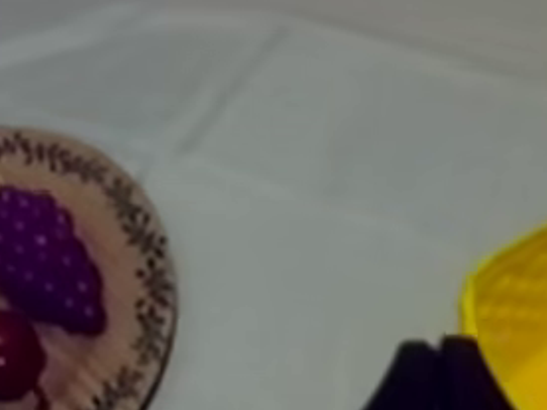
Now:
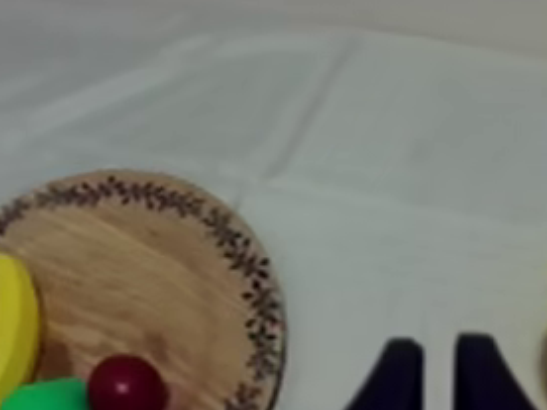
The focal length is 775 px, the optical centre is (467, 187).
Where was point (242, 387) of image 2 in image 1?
[124, 369]
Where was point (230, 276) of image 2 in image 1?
[126, 251]
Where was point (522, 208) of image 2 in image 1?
[434, 219]
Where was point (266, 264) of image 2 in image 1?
[163, 243]
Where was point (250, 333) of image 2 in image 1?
[139, 314]
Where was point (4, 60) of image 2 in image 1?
out of view
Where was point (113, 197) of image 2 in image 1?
[17, 154]
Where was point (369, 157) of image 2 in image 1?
[283, 148]
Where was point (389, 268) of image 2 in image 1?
[290, 263]
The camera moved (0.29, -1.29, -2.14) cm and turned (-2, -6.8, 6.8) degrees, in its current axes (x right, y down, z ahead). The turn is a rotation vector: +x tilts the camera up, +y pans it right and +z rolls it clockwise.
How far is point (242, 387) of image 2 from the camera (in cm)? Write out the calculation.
In image 1: (124, 369)
Lens distortion: too large to triangulate
Estimated depth ≈ 44.1 cm
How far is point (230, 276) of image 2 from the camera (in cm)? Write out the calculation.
In image 1: (126, 251)
Lens distortion: too large to triangulate
Estimated depth ≈ 49.3 cm
